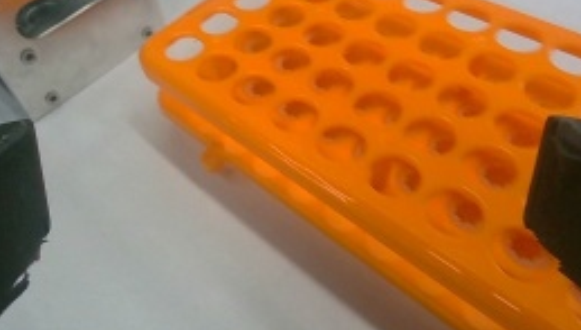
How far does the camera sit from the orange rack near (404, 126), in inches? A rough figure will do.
7 in

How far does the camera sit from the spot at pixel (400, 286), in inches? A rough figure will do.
7 in

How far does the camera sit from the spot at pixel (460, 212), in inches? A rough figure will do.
6 in

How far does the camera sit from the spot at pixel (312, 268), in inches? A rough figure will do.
8 in

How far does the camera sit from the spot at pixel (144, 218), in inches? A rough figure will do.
9 in

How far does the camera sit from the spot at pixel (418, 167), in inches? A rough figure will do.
7 in

